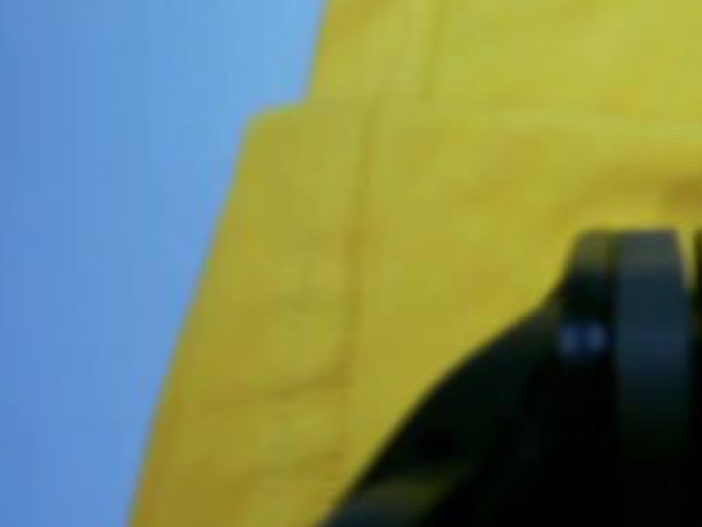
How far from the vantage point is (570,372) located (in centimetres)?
9.6

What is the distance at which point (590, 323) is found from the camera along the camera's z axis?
0.326ft

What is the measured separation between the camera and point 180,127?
195 mm

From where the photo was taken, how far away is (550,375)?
3.76 inches

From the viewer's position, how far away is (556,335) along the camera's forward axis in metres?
0.099

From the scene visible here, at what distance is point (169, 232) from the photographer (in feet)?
0.604
